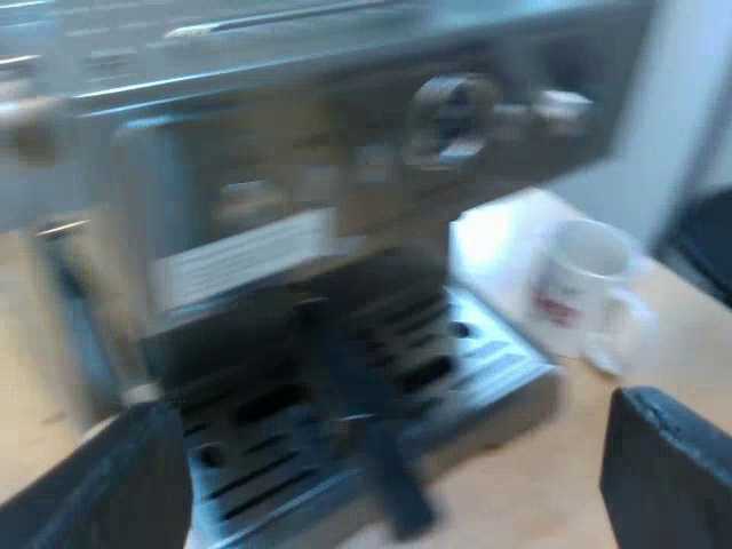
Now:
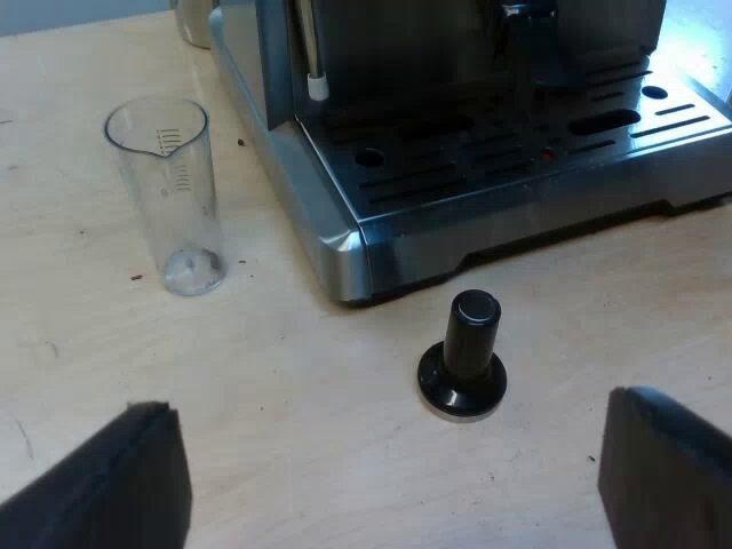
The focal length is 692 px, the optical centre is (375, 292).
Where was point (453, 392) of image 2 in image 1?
out of view
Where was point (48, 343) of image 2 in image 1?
out of view
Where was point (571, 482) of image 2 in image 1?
out of view
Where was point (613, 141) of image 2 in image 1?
[439, 398]
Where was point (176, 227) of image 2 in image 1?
out of view
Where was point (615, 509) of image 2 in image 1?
on the gripper
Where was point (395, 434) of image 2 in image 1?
out of view
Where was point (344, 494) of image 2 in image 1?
out of view
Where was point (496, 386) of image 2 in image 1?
out of view
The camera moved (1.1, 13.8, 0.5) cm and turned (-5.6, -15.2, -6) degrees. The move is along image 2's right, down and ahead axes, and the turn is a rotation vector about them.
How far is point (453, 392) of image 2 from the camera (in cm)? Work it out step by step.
In image 1: out of view, so can't triangulate
Depth by eye ≈ 37.4 cm
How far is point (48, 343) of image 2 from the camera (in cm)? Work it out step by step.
In image 1: out of view, so can't triangulate
Depth by eye ≈ 40.3 cm
